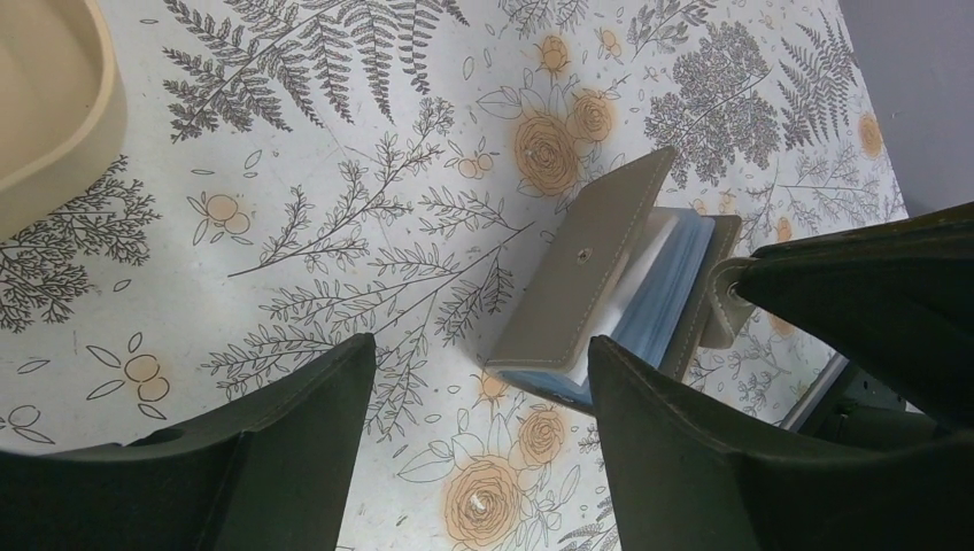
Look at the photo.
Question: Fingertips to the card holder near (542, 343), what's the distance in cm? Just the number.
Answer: 4.9

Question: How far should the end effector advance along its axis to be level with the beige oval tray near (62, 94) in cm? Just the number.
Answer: 6.6

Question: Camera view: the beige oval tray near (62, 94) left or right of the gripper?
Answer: left

